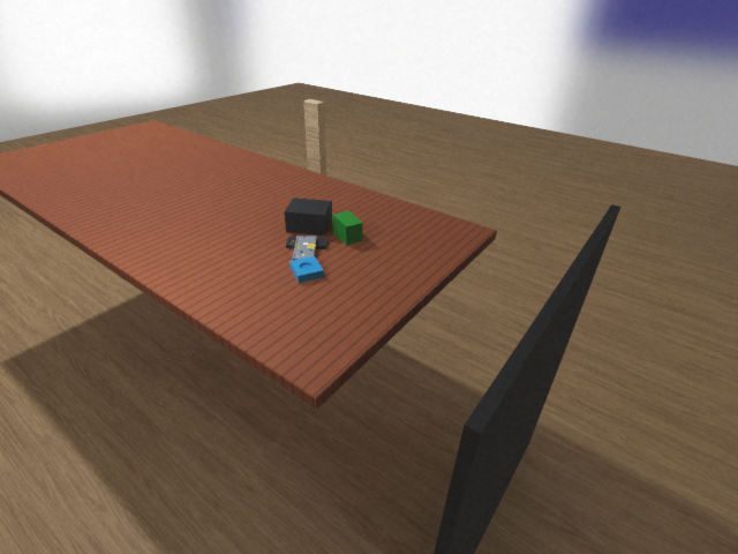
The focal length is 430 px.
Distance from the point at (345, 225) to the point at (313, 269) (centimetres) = 16.8
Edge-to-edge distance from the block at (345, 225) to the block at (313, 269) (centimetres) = 11.2
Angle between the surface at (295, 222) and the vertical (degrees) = 0
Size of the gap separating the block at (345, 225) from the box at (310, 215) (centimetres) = 1.6
